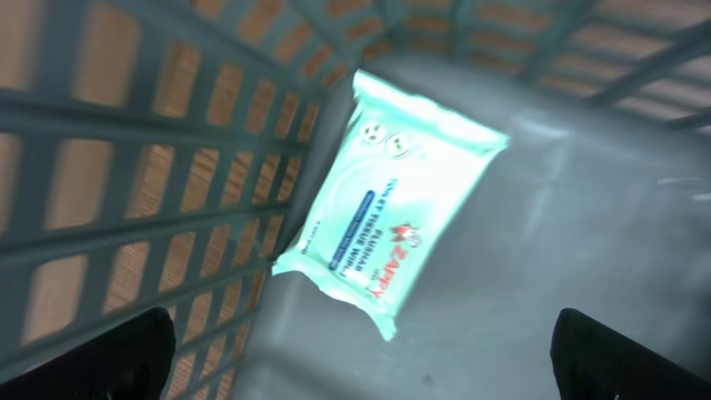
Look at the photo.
Operator: How far does the camera sit from the spot at pixel (449, 42)?
A) 0.761m
B) 0.166m
C) 1.628m
D) 0.356m
Robot: B)
Operator: How far does the camera sit from the spot at pixel (70, 206)?
A) 0.025m
B) 0.099m
C) 0.050m
D) 0.013m
Robot: B)
Operator: How far does the camera sit from the spot at pixel (271, 189)?
A) 0.409m
B) 0.091m
C) 0.193m
Robot: C)
